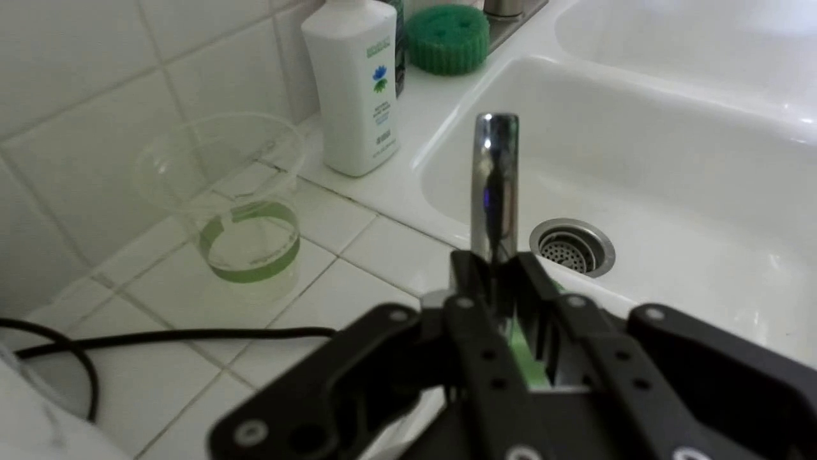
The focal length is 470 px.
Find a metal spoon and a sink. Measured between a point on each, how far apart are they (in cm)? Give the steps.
Metal spoon: pixel (495, 185), depth ≈ 16.3 cm
Sink: pixel (676, 166), depth ≈ 63.7 cm
Offset across the image ≈ 34.0 cm
Depth offset = 63.7 − 16.3 = 47.4 cm
Straight-line distance = √(offset across the image² + depth offset²) = √(34.0² + 47.4²) = 58.3 cm
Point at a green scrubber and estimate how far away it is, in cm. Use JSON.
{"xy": [449, 39], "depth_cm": 54.1}
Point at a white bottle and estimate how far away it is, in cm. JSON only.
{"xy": [358, 89], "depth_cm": 36.7}
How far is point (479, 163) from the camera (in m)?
0.17
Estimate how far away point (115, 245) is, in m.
0.36
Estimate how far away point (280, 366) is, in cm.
29.9
